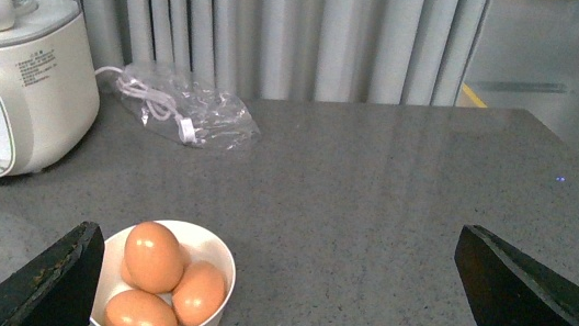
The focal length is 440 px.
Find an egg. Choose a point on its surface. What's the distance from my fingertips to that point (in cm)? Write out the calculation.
Where the fingertips would meet: at (270, 236), depth ≈ 10.0 cm
Egg: at (137, 314), depth ≈ 31.4 cm
Forward = object depth - fingertip depth = 31.4 - 10.0 = 21.4 cm
Right of the fingertips ≈ -7.9 cm
Down from the fingertips ≈ 10.5 cm
Total distance = √(forward² + right² + down²) = √(21.4² + (-7.9)² + 10.5²) = 25.1 cm
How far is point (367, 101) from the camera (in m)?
0.77
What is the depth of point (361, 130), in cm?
64.5
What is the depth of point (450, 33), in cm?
67.4
